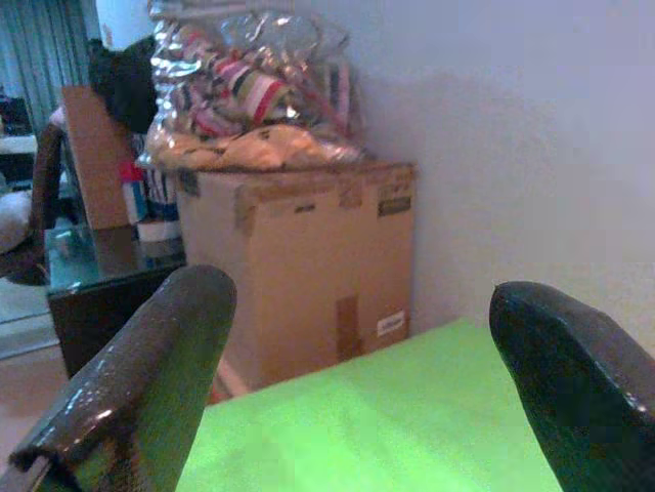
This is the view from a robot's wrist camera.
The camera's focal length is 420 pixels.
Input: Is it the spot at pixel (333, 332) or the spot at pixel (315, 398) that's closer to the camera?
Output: The spot at pixel (315, 398)
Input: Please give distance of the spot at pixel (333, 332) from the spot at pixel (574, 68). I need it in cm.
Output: 48.5cm
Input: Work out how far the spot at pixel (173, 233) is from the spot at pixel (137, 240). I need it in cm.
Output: 9.3cm
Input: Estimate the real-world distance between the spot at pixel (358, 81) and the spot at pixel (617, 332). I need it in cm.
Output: 78.2cm
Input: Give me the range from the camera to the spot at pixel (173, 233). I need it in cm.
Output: 105.2cm
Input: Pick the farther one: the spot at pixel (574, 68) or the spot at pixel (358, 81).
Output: The spot at pixel (358, 81)
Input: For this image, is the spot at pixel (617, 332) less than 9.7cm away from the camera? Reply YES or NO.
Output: YES
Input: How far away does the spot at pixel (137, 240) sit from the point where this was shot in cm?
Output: 105.0cm
